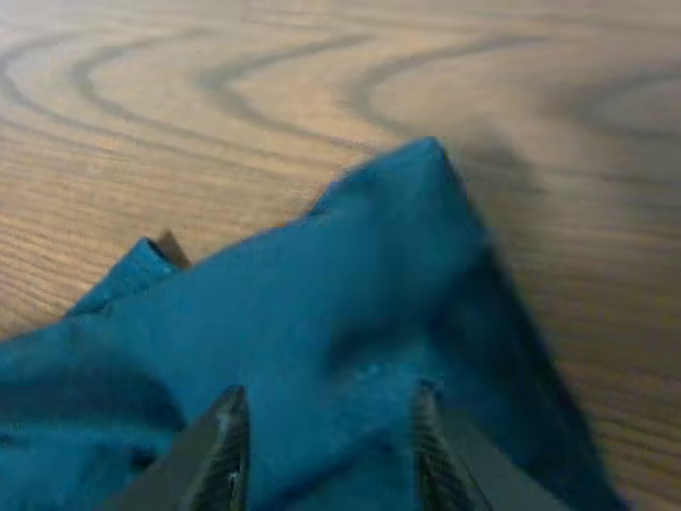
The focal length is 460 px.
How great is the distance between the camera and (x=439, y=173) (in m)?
0.211

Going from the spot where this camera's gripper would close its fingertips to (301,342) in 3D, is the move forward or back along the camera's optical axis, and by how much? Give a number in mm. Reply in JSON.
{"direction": "forward", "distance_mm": 104}

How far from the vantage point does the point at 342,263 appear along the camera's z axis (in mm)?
203

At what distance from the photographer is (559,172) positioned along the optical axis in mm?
204

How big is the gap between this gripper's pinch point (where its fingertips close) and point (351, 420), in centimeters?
9.8

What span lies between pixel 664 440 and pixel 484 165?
127 millimetres

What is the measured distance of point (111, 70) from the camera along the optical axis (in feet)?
0.999

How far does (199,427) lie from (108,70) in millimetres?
310

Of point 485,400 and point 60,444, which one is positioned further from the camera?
point 60,444

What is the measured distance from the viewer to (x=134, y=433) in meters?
0.204

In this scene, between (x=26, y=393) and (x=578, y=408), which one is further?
(x=26, y=393)

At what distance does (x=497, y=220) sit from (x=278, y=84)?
0.477ft

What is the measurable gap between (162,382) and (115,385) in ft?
0.083

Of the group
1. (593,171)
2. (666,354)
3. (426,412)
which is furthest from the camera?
(593,171)

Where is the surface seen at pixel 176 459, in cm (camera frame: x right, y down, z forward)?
(-2.3, 2.8, 6.3)

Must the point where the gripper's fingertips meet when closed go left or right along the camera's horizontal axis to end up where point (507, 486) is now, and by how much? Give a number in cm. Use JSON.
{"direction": "right", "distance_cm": 2.4}

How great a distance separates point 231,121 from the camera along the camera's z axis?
26.1cm

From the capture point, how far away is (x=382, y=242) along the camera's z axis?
203mm

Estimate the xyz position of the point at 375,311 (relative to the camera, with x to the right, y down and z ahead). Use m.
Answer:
(0.015, 0.024, 0.197)

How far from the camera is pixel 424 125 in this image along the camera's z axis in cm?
22.9

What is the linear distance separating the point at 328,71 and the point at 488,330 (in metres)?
0.164

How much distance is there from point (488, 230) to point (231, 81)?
0.174 m

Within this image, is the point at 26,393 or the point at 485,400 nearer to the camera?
the point at 485,400

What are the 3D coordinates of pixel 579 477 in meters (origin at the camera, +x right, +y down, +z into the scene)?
(0.084, 0.078, 0.163)

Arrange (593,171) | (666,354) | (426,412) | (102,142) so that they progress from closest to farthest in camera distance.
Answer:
(426,412)
(666,354)
(593,171)
(102,142)

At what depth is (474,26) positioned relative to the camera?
0.798 ft

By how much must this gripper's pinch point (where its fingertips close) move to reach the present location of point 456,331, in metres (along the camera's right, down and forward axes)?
(0.050, -0.003, 0.095)
